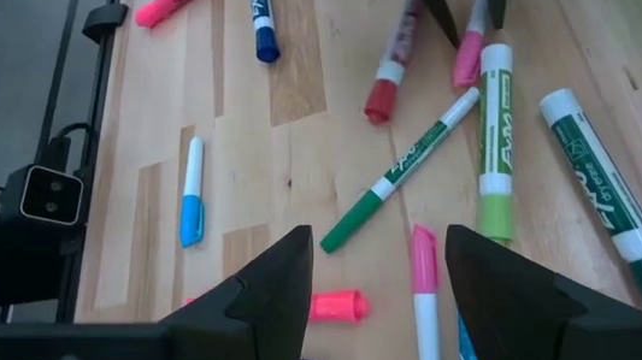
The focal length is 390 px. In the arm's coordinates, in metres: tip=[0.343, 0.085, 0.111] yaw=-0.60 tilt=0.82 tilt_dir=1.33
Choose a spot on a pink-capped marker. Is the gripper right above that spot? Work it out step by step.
Pink-capped marker: pixel (425, 241)
Going straight down, the gripper lands at: (437, 282)
Offset right in the image ≈ -0.004 m
Offset up in the image ≈ 0.022 m
Image right, in the arm's axes = (cos(yaw), sin(yaw)) = (cos(-0.60), sin(-0.60)) = (0.825, -0.565)
Image up, in the arm's axes = (-sin(yaw), cos(yaw)) = (0.565, 0.825)
Move = offset right · image right + offset up · image up = -0.004 · (0.825, -0.565) + 0.022 · (0.565, 0.825) = (0.009, 0.020) m
Goal = tip + move = (0.343, 0.085) + (0.009, 0.020) = (0.352, 0.105) m
Length of the move = √(0.009² + 0.020²) = 0.022 m
Lined up (within 0.02 m)? 0.022 ≥ 0.02, so no
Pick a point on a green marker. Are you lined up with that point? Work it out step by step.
Green marker: pixel (377, 194)
Going straight down, the gripper lands at: (437, 282)
Offset right in the image ≈ -0.030 m
Offset up in the image ≈ 0.053 m
Image right, in the arm's axes = (cos(yaw), sin(yaw)) = (cos(-0.60), sin(-0.60)) = (0.825, -0.565)
Image up, in the arm's axes = (-sin(yaw), cos(yaw)) = (0.565, 0.825)
Move = offset right · image right + offset up · image up = -0.030 · (0.825, -0.565) + 0.053 · (0.565, 0.825) = (0.005, 0.061) m
Goal = tip + move = (0.343, 0.085) + (0.005, 0.061) = (0.348, 0.146) m
Length of the move = √(0.005² + 0.061²) = 0.061 m
Lined up (within 0.02 m)? 0.061 ≥ 0.02, so no
